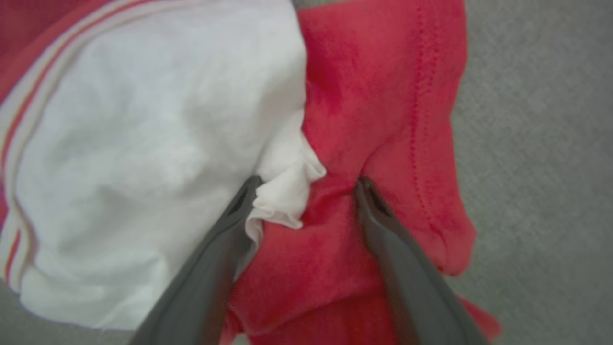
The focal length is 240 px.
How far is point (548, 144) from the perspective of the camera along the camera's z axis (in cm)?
9.2

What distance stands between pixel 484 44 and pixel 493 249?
3.30 inches

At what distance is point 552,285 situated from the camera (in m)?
0.097

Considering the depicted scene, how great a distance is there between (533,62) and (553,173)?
1.84 inches

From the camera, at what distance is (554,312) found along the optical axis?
9.8cm

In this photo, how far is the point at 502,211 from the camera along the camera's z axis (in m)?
0.094

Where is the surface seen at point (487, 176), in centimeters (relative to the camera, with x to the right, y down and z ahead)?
(7.4, 0.3, 9.3)

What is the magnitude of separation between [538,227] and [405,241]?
7.2 centimetres

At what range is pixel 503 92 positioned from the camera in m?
0.091

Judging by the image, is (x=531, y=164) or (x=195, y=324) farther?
(x=531, y=164)

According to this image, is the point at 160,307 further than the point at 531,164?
No

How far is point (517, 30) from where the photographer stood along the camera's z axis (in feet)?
0.294

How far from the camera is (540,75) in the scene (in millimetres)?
91

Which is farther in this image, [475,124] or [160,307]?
[475,124]

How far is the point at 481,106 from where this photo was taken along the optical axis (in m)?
0.091

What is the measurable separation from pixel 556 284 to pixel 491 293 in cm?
3.2

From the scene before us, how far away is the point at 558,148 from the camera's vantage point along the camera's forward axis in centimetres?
9.2

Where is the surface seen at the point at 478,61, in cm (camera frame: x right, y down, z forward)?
(6.9, -4.3, 9.0)

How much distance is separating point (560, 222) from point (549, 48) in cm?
7.3

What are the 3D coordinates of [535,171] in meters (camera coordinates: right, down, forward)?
(0.095, 0.001, 0.093)

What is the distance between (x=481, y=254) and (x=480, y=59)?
0.262ft
